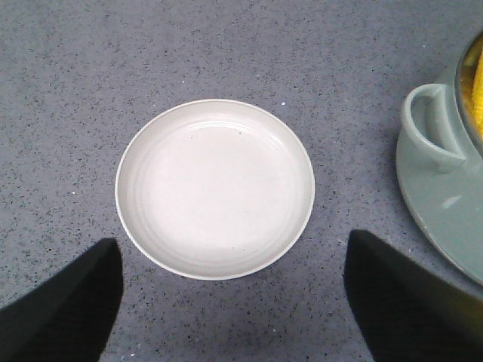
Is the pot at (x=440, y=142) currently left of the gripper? no
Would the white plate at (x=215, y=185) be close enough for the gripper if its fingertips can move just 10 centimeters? no
